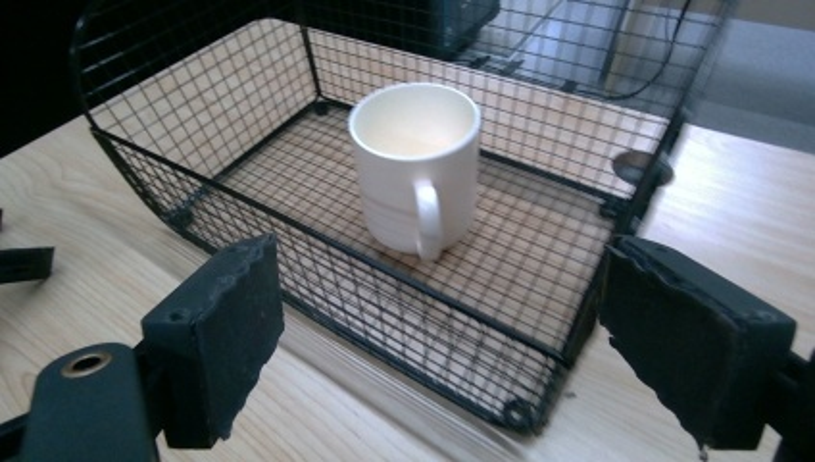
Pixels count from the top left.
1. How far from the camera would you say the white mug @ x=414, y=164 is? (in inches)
9.2 in.
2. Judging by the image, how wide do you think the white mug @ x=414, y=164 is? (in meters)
0.073 m.
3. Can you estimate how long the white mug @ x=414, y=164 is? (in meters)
0.116 m.
